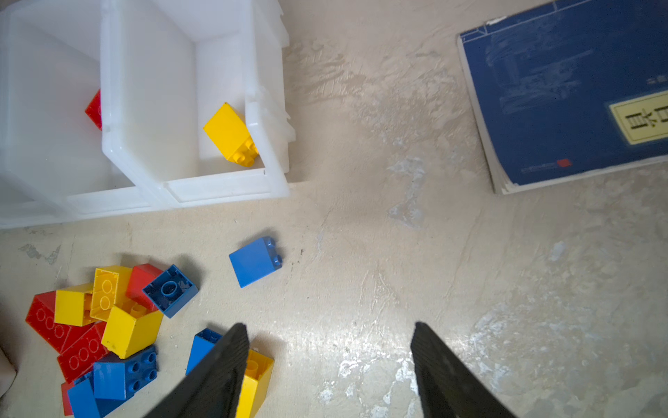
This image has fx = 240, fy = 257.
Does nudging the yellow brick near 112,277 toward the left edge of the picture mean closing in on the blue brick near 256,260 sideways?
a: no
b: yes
a
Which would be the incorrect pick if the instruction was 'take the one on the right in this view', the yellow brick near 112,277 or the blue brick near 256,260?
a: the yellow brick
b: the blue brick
a
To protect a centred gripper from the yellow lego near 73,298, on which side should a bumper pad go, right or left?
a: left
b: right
a
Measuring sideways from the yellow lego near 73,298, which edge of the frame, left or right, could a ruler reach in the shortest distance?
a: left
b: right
a
